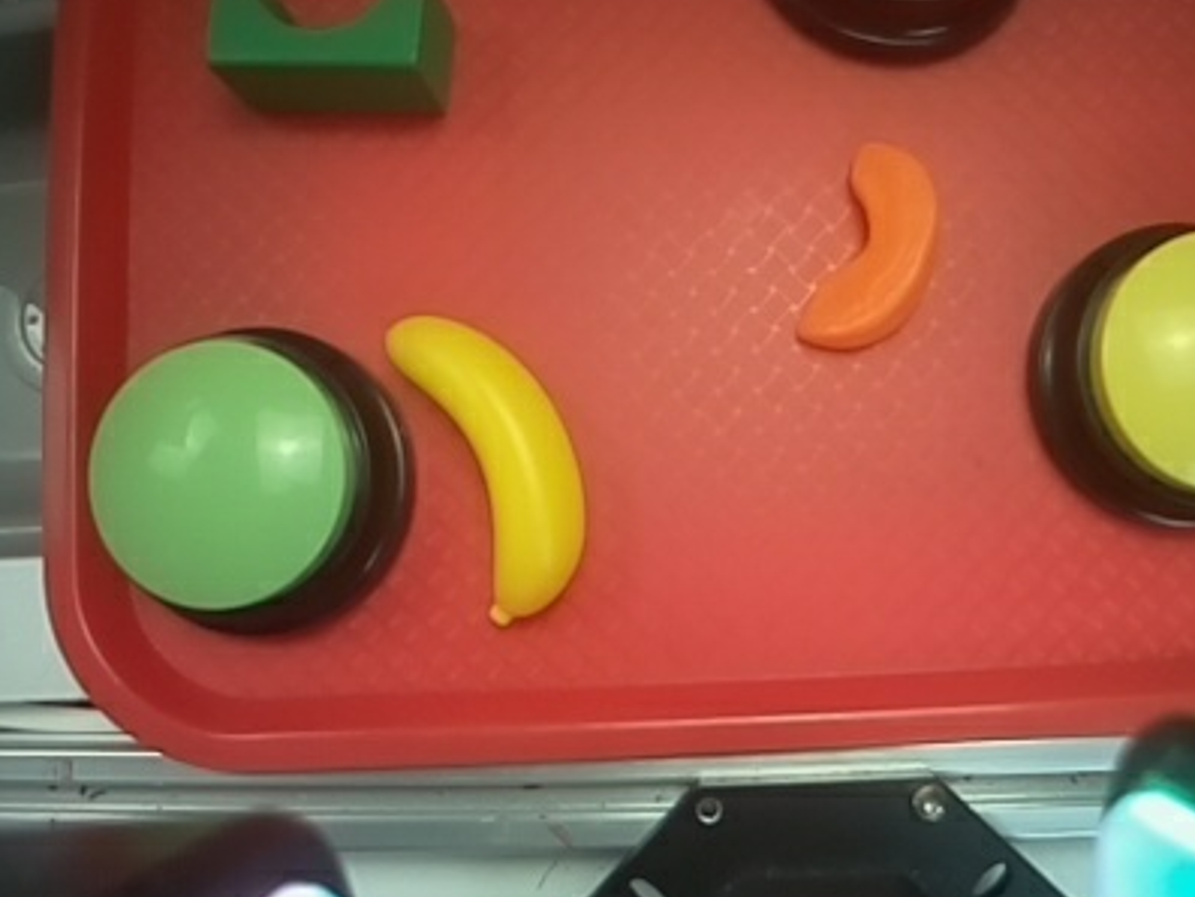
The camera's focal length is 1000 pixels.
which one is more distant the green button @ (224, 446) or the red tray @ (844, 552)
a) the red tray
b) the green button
a)

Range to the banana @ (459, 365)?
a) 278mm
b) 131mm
a)

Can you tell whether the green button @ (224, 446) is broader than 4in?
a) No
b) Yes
a)

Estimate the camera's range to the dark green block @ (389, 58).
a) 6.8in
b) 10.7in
b)

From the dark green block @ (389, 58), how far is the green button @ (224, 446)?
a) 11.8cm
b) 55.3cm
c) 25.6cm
a)

